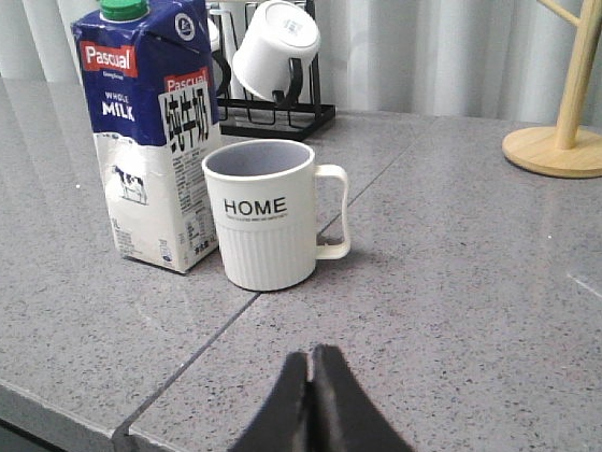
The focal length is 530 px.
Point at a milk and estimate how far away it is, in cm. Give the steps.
Position in the image: (149, 133)
Edges: (94, 142), (219, 128)
Span in pixels = sqrt((219 - 94)^2 + (142 - 128)^2) = 126 px
Physical span: about 9.4 cm
Depth = focal length * physical span / span in pixels = 530 * 9.4 / 126 = 39.5 cm
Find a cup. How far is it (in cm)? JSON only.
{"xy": [268, 213], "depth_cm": 36.9}
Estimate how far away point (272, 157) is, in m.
0.421
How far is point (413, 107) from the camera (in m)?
0.809
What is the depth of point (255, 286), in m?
0.404
